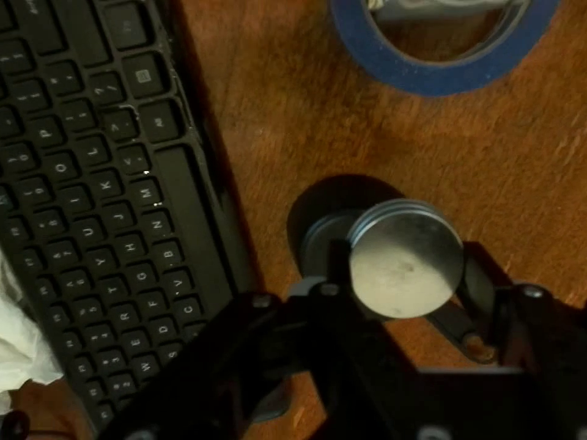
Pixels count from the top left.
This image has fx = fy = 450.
| the spot at pixel (368,110) distance from viewpoint (mm) | 249 |
| Euclidean the silver lid seen at (405,269)–the black pot seen at (323,198) (mm) | 90 |
| front-most of the silver lid seen at (405,269), the black pot seen at (323,198) | silver lid |
| depth to the spot at pixel (396,125) (mm) | 251 |
| the spot at pixel (292,115) camera depth (mm) | 252 |
| the spot at pixel (139,327) z-depth (mm) | 286 |
| the spot at pixel (368,110) to the spot at pixel (491,313) straight line (mm) | 148 |
| the spot at pixel (103,418) or the spot at pixel (491,313) nearer camera | spot at pixel (491,313) |
